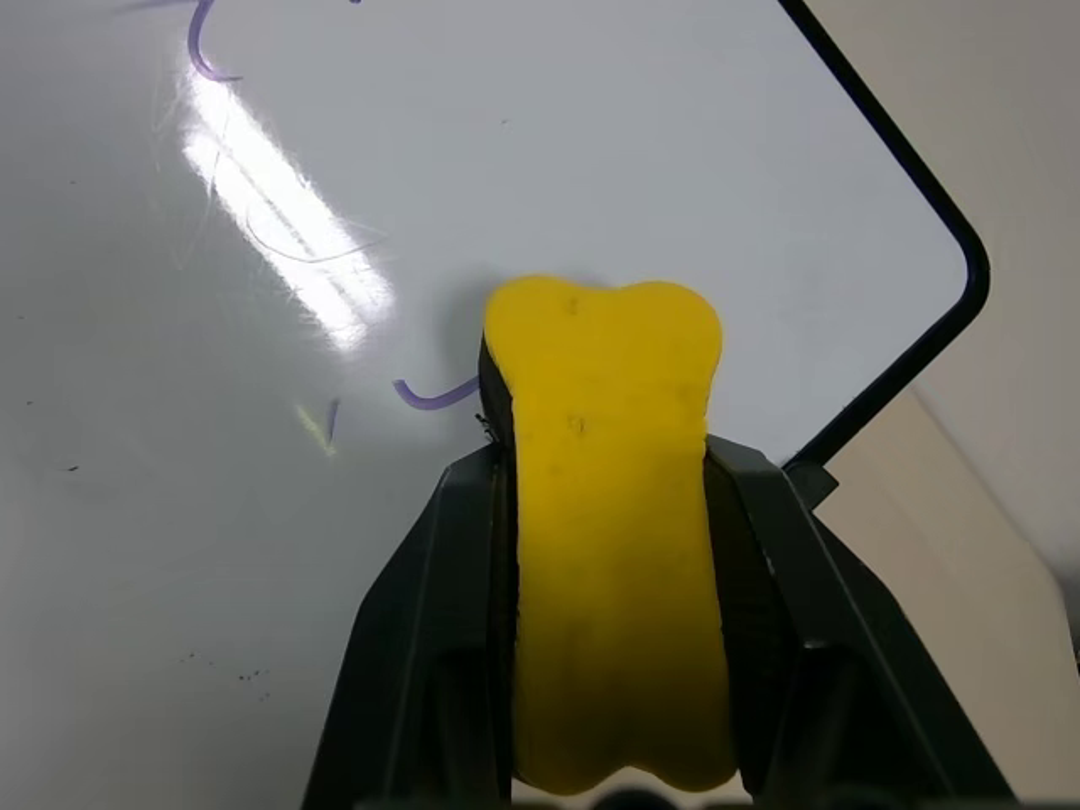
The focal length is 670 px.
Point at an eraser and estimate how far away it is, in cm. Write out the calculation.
Pixel: (608, 507)
Edges: (601, 288), (616, 771)
Apparent size = √((616 - 601)² + (771 - 288)²) = 483 px
Actual size ≈ 6.1 cm
Distance from the camera = focal length × actual size / apparent size = 670 × 6.1 / 483 = 8.5 cm
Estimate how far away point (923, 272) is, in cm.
12.3
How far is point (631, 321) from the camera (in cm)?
9.3
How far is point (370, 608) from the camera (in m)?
0.065
